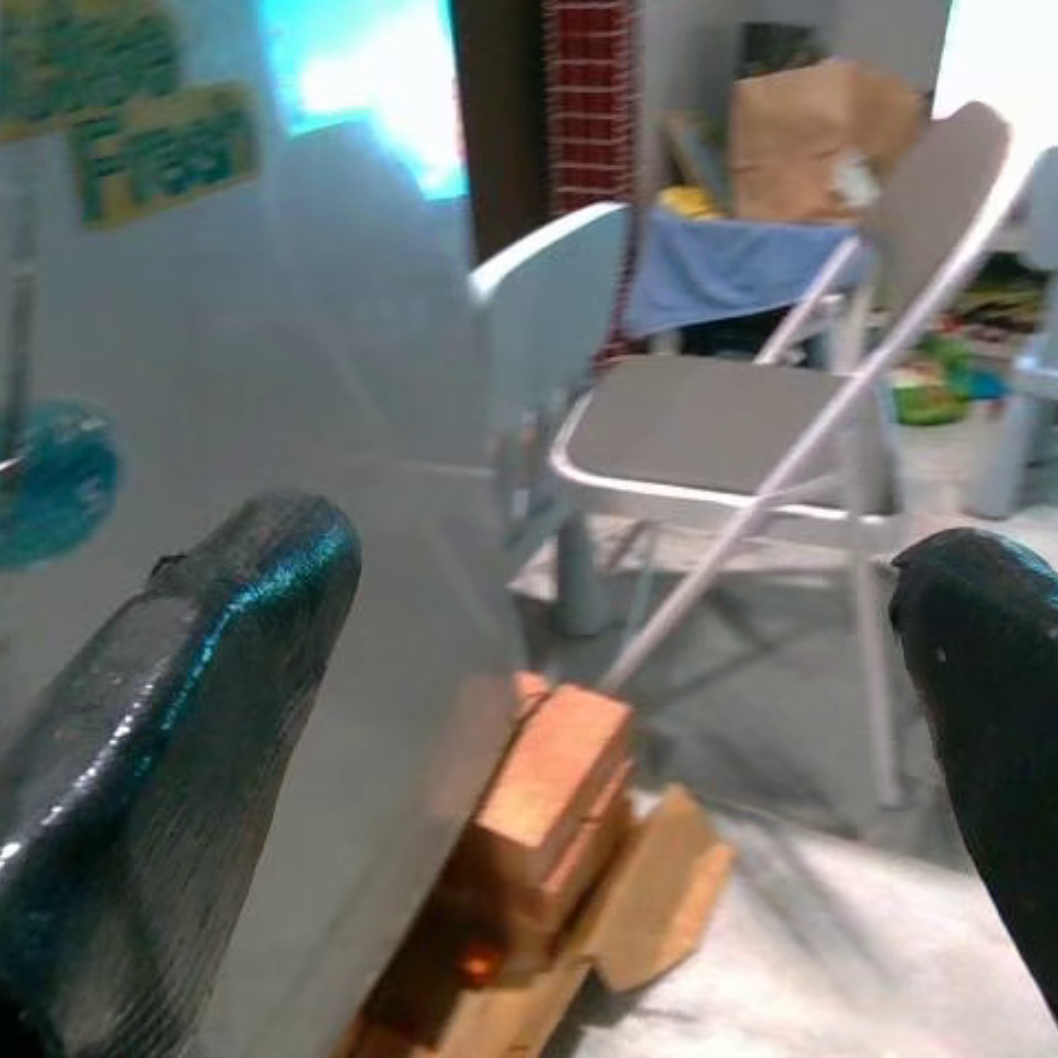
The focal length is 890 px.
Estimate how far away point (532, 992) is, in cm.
84.4
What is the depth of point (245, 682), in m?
0.071
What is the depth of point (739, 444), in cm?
96.2
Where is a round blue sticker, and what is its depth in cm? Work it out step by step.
Position in the image: (34, 483)
Edges: (16, 433), (67, 553)
Size in the image = √((67 − 16)² + (553 − 433)²) = 130 px
Physical size ≈ 5.4 cm
Distance from the camera = focal length × physical size ÷ size in the image = 890 × 5.4 ÷ 130 = 37.0 cm
